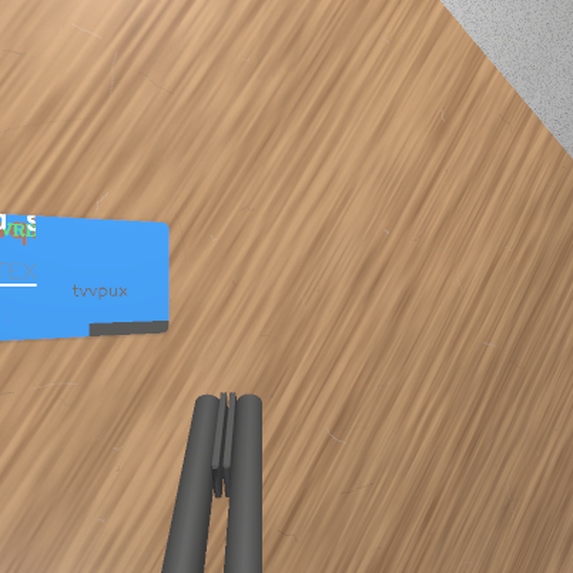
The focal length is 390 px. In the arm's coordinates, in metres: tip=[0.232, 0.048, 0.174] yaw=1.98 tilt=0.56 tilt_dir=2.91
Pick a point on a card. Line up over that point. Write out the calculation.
Card: pixel (57, 277)
Spot straight below the gripper: (181, 342)
Error right in the image ≈ -0.054 m
Error up in the image ≈ 0.034 m
Image right, in the arm's axes = (cos(yaw), sin(yaw)) = (cos(1.98), sin(1.98)) = (-0.398, 0.917)
Image up, in the arm's axes = (-sin(yaw), cos(yaw)) = (-0.917, -0.398)
Move = error right * image right + error up * image up = -0.054 * (-0.398, 0.917) + 0.034 * (-0.917, -0.398) = (-0.010, -0.063) m
Goal = tip + move = (0.232, 0.048) + (-0.010, -0.063) = (0.222, -0.015) m
Length of the move = sqrt((-0.010)^2 + (-0.063)^2) = 0.064 m
Lined up before the move (within 0.02 m)? 0.064 >= 0.02, so no
